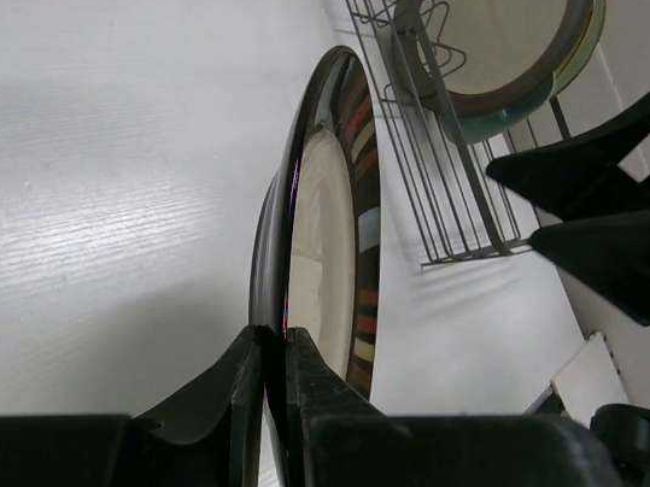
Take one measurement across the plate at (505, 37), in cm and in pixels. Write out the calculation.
True size: about 19.6 cm
Opposite edges: (393, 51), (571, 51)
Size in pixels = 571 - 393 = 178 px
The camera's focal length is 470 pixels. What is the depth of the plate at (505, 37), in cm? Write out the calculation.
Depth = focal length * true size / size in pixels = 470 * 19.6 / 178 = 51.8 cm
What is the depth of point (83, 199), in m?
0.332
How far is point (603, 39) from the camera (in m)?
0.647
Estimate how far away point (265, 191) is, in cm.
42.9
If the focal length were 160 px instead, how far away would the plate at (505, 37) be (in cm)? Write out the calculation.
Depth = focal length * true size / size in pixels = 160 * 19.6 / 178 = 17.6 cm
